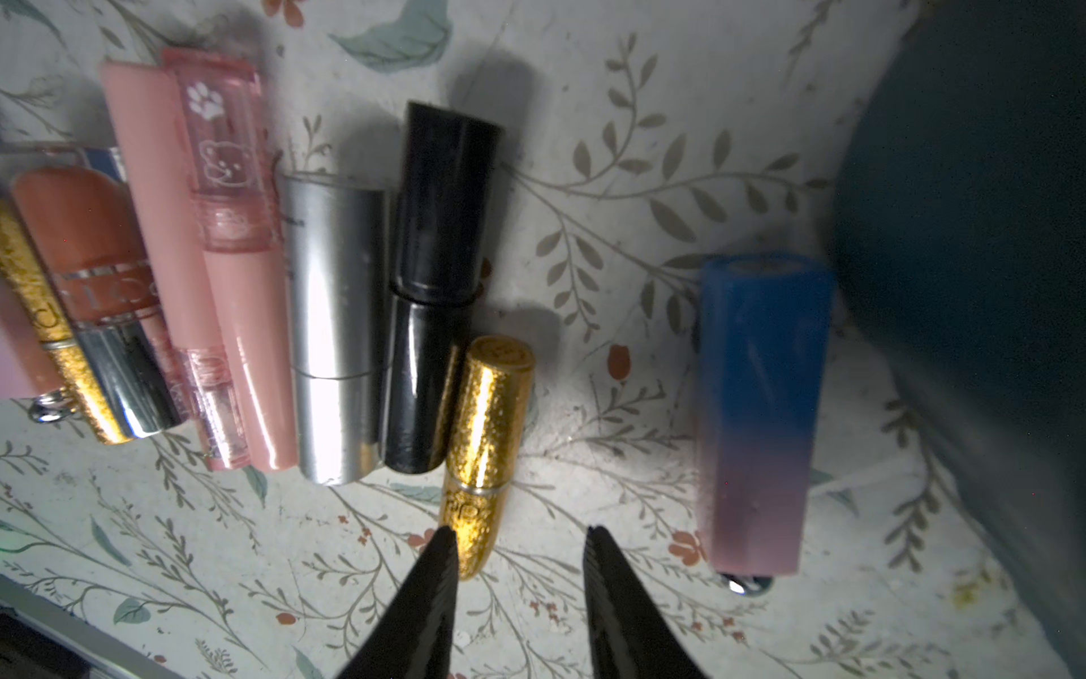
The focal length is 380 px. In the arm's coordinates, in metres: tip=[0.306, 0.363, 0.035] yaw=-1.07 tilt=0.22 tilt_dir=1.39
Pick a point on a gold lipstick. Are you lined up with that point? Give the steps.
Gold lipstick: at (491, 434)
Going straight down, the gripper lands at: (543, 482)
Error right in the image ≈ -0.012 m
Error up in the image ≈ 0.026 m
Image right, in the arm's axes = (cos(yaw), sin(yaw)) = (cos(-1.07), sin(-1.07)) = (0.480, -0.877)
Image up, in the arm's axes = (-sin(yaw), cos(yaw)) = (0.877, 0.480)
Move = error right × image right + error up × image up = -0.012 × (0.480, -0.877) + 0.026 × (0.877, 0.480) = (0.017, 0.023) m
Goal = tip + move = (0.306, 0.363) + (0.017, 0.023) = (0.323, 0.386) m
Length of the move = √(0.017² + 0.023²) = 0.029 m
Lined up (within 0.02 m)? 0.029 ≥ 0.02, so no
